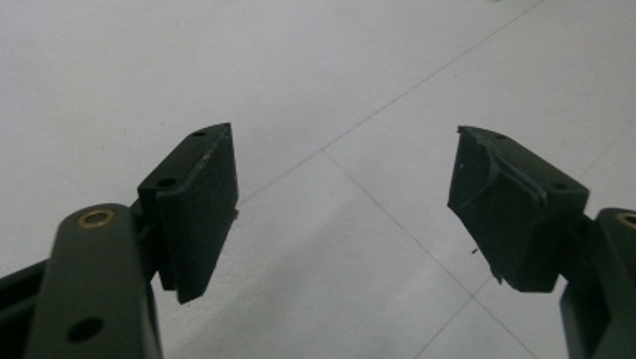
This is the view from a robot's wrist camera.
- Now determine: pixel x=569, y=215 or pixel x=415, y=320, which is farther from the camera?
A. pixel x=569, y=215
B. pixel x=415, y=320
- B. pixel x=415, y=320
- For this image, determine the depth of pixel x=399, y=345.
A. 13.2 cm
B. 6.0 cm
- A. 13.2 cm
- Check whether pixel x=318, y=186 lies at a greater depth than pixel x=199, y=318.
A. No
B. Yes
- B. Yes
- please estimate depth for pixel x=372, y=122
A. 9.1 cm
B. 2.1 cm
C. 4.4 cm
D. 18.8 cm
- D. 18.8 cm
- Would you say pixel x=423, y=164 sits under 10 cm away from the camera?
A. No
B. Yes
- A. No
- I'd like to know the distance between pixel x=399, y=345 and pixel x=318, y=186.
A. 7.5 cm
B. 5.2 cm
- A. 7.5 cm
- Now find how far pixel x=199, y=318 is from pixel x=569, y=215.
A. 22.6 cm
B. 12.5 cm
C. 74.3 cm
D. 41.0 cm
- B. 12.5 cm
